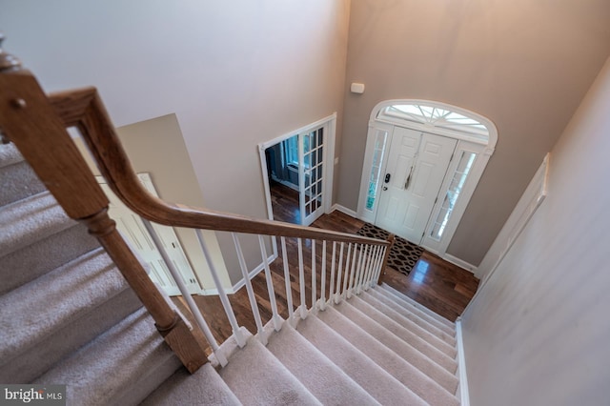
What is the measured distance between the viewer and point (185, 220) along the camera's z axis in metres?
0.73

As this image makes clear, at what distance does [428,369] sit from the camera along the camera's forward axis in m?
2.01

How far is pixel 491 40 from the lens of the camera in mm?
2633

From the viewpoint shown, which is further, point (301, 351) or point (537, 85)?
point (537, 85)

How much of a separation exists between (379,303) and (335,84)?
9.92 feet

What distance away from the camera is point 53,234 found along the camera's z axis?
3.34ft

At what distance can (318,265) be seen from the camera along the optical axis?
13.0 feet

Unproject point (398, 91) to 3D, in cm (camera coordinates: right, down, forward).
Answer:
(127, -151, 343)

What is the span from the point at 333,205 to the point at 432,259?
201 cm

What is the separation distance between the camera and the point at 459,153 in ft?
11.1

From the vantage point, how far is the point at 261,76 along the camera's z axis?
262cm

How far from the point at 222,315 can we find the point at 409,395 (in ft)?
7.85

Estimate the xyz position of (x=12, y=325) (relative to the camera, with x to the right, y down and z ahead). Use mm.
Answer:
(-919, 385, 797)

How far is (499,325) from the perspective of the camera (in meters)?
1.73

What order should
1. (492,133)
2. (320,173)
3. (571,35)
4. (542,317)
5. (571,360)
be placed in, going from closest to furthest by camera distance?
(571,360) < (542,317) < (571,35) < (492,133) < (320,173)

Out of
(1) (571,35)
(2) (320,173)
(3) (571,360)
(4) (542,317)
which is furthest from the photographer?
(2) (320,173)

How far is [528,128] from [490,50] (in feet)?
3.03

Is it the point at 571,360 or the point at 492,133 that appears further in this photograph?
the point at 492,133

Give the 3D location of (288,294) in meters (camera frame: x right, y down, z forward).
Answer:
(-0.10, 0.55, 1.52)

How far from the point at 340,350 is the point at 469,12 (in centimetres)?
344

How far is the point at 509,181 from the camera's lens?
10.1 ft

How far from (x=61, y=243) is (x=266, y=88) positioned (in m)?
2.27

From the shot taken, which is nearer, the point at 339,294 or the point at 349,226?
the point at 339,294
